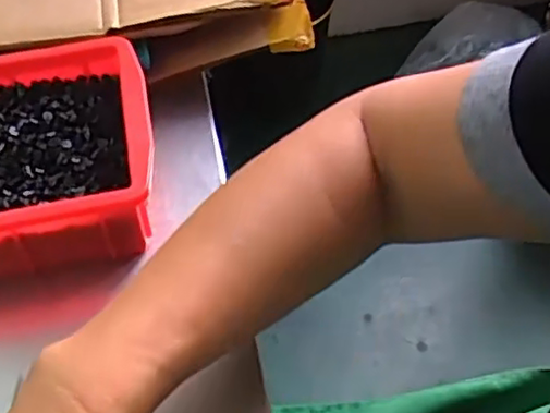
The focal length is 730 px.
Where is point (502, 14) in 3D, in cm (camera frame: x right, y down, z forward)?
(48.1, -40.8, 153.6)

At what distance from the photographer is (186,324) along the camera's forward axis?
30.2 cm

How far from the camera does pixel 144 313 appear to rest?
0.989 feet

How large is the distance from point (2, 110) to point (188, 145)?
0.123m

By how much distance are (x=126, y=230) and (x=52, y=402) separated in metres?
0.142

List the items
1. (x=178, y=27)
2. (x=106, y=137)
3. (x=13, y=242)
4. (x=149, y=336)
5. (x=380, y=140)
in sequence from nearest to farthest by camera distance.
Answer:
(x=149, y=336)
(x=380, y=140)
(x=13, y=242)
(x=106, y=137)
(x=178, y=27)

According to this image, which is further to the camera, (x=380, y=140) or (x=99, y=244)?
(x=99, y=244)

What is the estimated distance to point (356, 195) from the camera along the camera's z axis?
13.37 inches

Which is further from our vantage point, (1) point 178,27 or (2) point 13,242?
(1) point 178,27

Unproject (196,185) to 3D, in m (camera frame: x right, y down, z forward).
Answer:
(-0.052, -0.014, 0.471)

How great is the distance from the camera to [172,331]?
0.298 m

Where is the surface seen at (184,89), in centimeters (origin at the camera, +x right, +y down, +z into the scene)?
(-6.5, -8.4, 51.2)

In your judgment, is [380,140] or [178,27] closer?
[380,140]

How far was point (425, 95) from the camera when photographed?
0.366 m

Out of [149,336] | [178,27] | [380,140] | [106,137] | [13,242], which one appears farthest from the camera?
[178,27]

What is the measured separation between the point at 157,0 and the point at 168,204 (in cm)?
14.2

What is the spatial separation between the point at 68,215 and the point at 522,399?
34.8 cm

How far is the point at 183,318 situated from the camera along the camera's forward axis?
30.3cm

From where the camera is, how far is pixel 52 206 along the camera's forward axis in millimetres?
374

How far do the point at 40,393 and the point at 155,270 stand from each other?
6.8 centimetres

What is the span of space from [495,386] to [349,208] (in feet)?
0.876

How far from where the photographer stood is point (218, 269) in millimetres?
316

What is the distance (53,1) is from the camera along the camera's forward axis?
0.479 m
